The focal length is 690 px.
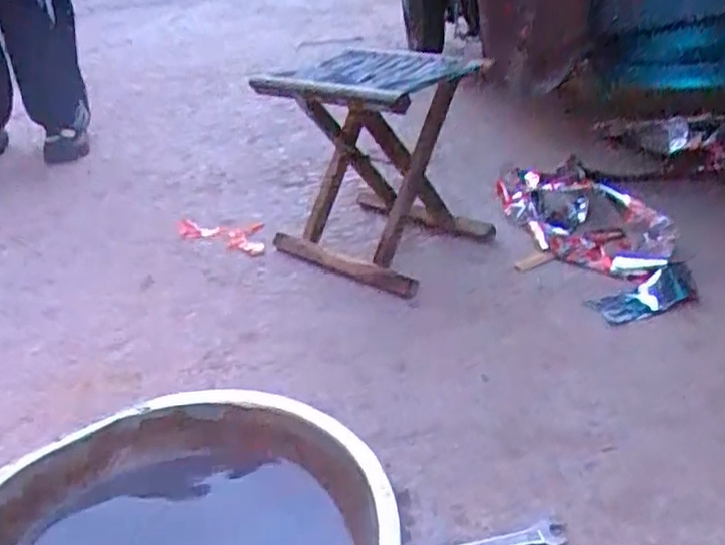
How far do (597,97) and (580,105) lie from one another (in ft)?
0.110

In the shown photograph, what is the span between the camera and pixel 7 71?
1985mm

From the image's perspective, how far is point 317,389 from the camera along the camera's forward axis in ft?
2.800

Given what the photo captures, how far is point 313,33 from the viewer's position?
271.3 cm

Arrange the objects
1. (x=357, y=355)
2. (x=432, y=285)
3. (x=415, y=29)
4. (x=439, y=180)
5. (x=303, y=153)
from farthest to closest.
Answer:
(x=415, y=29) → (x=303, y=153) → (x=439, y=180) → (x=432, y=285) → (x=357, y=355)

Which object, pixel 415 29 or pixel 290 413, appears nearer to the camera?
pixel 290 413

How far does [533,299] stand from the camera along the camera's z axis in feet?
3.281

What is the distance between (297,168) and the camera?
160.1 centimetres

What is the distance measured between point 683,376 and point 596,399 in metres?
0.120

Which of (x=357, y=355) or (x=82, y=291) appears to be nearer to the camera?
(x=357, y=355)

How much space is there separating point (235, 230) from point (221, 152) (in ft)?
1.795

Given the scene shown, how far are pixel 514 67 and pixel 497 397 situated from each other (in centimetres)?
67.5

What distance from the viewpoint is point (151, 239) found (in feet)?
4.234

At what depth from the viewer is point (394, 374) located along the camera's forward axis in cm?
86.7

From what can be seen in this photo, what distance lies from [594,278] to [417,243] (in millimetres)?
284

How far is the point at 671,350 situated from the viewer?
86.0 cm

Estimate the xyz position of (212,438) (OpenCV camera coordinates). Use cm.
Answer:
(-15.3, 16.9, 70.3)

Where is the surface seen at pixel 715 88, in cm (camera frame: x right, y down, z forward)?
(68.4, -35.6, 133.2)

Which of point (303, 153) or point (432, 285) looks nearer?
point (432, 285)

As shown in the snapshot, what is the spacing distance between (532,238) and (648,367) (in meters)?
0.355

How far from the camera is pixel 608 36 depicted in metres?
1.222

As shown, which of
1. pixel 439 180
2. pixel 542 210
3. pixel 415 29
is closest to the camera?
pixel 542 210

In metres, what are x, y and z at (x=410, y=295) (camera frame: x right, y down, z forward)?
(0.071, 0.034, 1.027)
